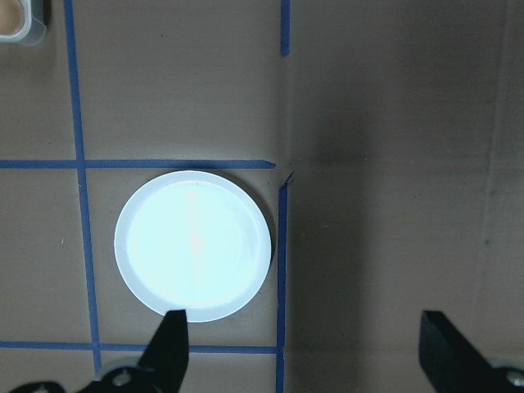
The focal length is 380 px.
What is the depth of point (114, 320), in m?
0.478
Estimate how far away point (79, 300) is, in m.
0.475
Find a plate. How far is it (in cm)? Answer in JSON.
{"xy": [193, 241], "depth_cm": 45.2}
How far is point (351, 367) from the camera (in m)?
0.478
